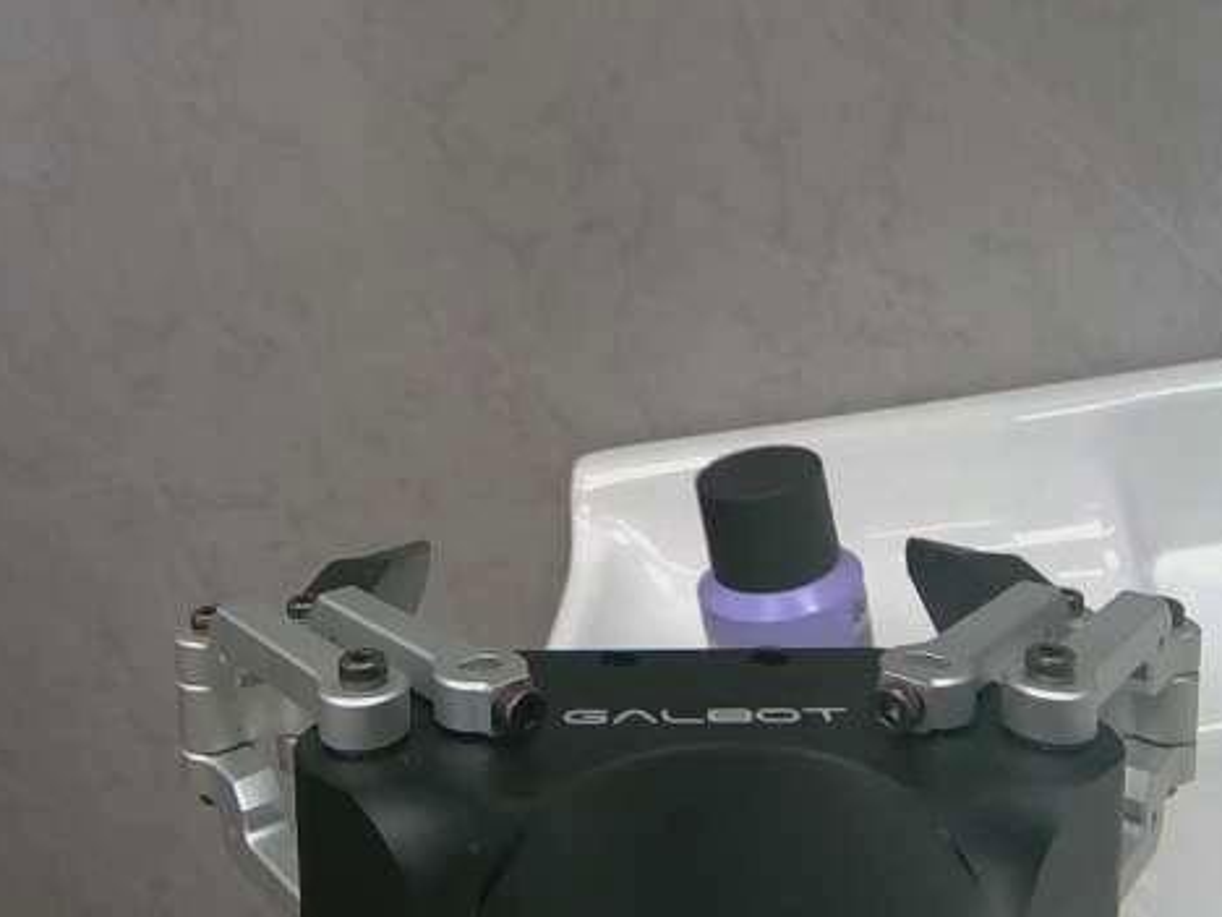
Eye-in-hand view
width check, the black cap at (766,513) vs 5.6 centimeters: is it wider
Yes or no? No
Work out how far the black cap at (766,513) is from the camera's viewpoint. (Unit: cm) 24.7 centimeters
